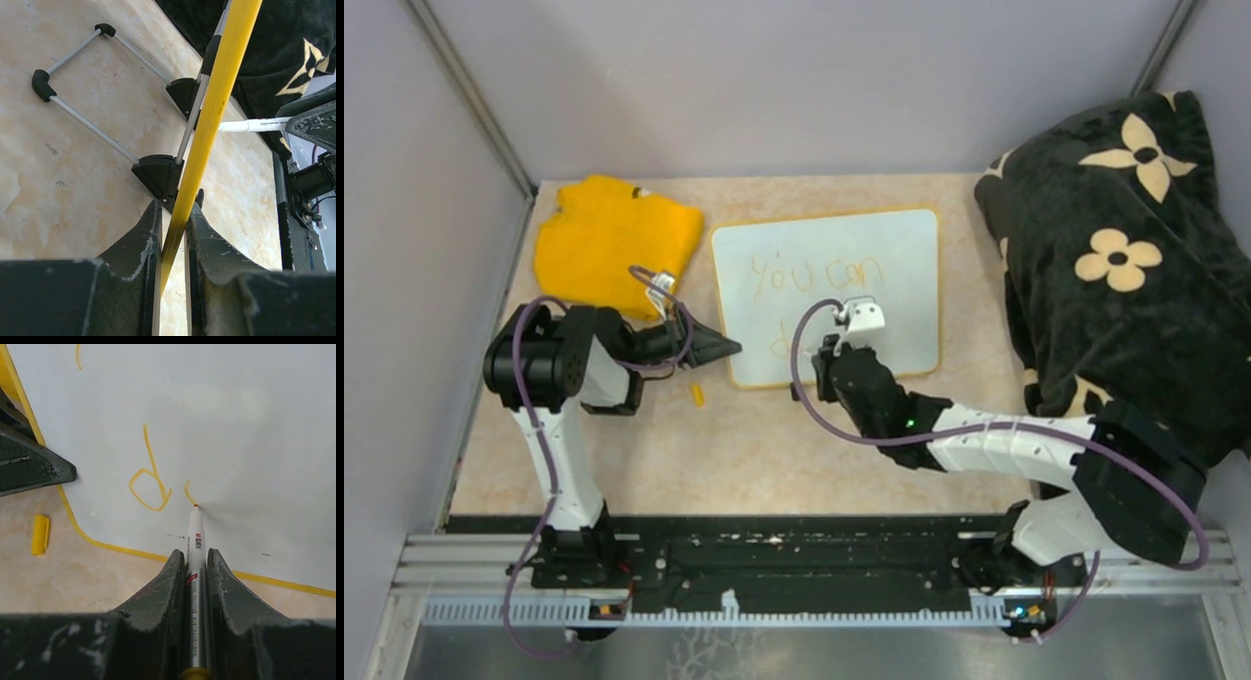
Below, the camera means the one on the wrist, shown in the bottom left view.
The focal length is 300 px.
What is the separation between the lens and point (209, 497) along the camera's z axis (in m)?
0.198

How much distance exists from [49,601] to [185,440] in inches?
8.66

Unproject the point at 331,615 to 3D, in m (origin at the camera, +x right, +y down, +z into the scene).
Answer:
(0.127, 0.080, 0.219)

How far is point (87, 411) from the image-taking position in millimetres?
205

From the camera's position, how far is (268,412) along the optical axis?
0.150 meters

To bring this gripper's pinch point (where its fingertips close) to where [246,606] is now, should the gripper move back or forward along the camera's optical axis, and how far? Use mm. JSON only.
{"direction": "back", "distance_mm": 69}

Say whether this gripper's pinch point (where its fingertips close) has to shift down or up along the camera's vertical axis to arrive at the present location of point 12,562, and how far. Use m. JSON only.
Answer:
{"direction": "down", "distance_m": 0.032}

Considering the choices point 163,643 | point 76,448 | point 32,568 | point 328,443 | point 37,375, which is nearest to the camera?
point 163,643

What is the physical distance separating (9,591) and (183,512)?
221 millimetres

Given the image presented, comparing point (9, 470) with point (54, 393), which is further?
point (9, 470)

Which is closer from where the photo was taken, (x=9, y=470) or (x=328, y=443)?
(x=328, y=443)

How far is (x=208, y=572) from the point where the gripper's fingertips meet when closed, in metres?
0.031

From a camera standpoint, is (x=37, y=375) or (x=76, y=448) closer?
(x=37, y=375)

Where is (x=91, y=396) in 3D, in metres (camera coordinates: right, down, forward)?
(-0.047, -0.072, 0.197)

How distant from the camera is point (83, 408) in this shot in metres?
0.205

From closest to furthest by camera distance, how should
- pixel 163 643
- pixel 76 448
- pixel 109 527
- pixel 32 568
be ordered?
pixel 163 643, pixel 76 448, pixel 109 527, pixel 32 568

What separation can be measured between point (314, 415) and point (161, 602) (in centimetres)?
11.6

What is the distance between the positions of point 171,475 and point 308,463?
8.7 centimetres

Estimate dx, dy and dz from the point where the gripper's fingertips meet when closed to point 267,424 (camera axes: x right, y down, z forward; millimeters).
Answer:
(36, -67, 5)

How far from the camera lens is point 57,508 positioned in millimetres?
342

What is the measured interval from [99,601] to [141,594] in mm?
213

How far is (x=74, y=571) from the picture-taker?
310 millimetres

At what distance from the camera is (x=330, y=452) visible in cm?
14.5

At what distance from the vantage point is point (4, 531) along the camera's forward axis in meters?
0.358

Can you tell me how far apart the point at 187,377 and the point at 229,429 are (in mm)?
34

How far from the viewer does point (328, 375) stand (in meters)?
0.127

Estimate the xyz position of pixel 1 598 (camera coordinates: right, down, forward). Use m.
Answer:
(-0.168, 0.088, 0.331)
